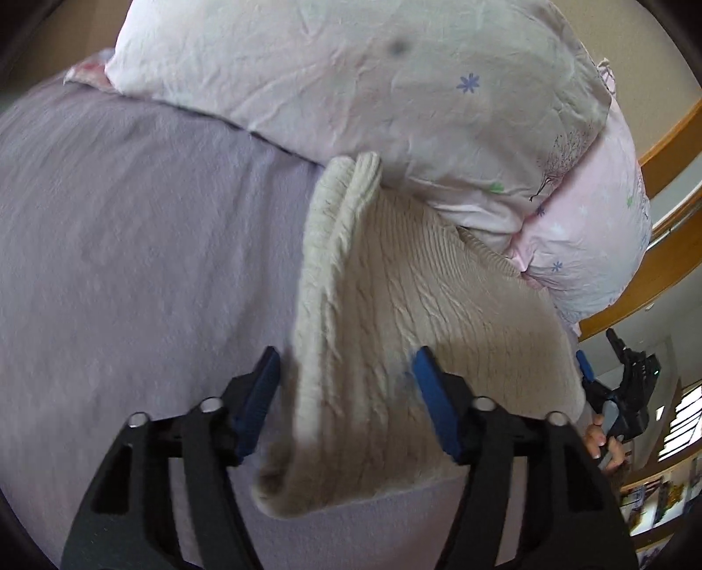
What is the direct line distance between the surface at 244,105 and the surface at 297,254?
112 mm
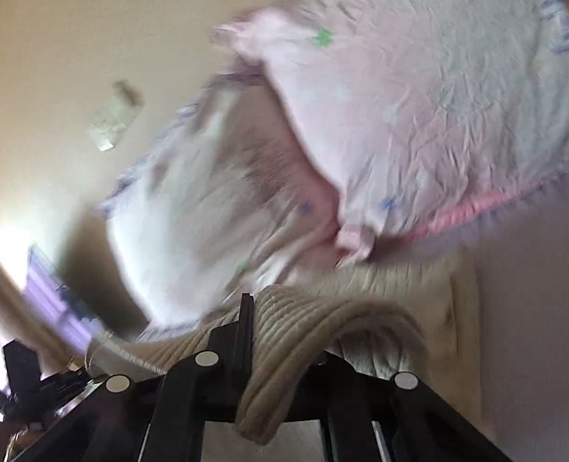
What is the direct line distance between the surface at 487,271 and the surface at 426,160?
116 mm
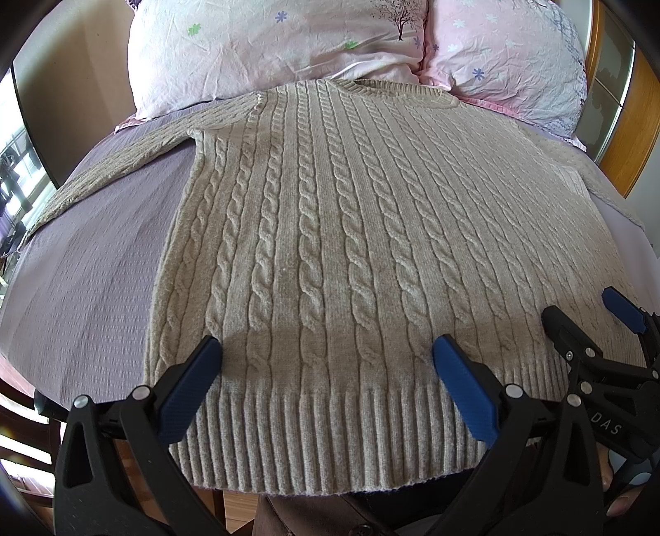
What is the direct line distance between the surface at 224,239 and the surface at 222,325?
53 mm
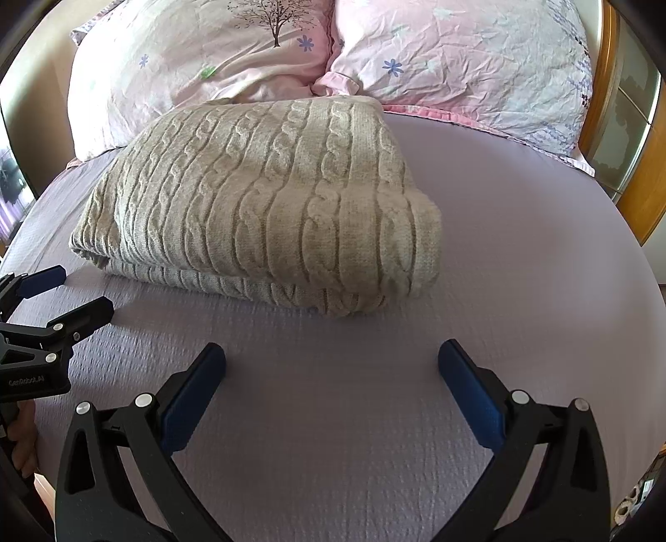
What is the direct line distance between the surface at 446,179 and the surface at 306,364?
184 mm
